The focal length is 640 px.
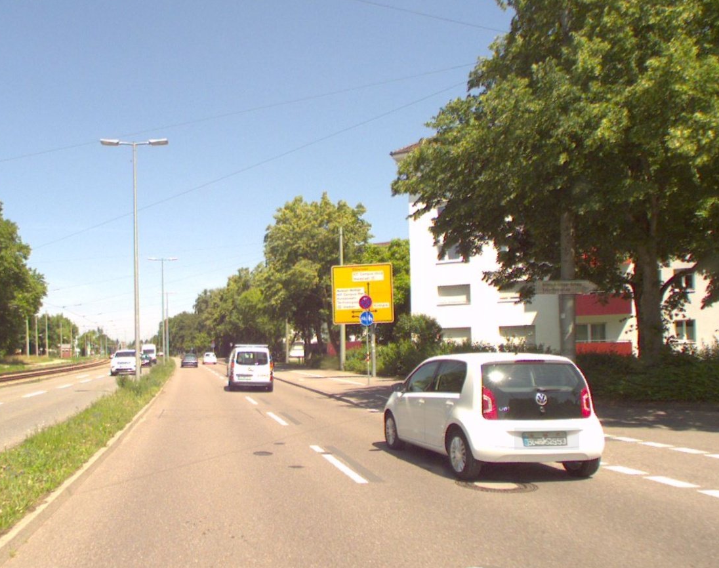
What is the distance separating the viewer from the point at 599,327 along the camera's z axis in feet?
131

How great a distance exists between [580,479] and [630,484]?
0.46 metres

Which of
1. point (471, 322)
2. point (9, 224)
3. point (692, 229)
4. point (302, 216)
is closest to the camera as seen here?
point (692, 229)

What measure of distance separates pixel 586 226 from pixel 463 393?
13.3m

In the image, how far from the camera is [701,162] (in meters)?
13.1

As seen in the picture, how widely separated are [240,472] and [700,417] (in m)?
11.4

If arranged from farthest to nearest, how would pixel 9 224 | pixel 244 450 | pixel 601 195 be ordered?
pixel 9 224
pixel 601 195
pixel 244 450

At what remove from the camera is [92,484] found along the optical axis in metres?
6.48

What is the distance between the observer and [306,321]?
201ft

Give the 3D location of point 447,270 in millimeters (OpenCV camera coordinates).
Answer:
(4899, -704, 43067)

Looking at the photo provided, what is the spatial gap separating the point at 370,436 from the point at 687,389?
898cm

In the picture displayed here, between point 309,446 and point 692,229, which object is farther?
point 692,229

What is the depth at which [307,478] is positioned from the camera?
7.24 meters

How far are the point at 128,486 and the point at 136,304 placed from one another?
1519 cm

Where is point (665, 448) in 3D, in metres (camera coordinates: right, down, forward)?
(4.30, 2.45, 10.62)

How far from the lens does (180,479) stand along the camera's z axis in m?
6.92

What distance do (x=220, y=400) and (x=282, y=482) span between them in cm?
1253

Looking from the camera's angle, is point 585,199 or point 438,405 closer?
point 438,405

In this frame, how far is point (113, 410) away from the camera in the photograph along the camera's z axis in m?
12.8

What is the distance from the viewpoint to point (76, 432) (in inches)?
348

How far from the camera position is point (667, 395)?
1698 centimetres

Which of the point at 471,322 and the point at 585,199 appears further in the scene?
the point at 471,322

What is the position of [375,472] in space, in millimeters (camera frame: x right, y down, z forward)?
(133, 2274, 7886)
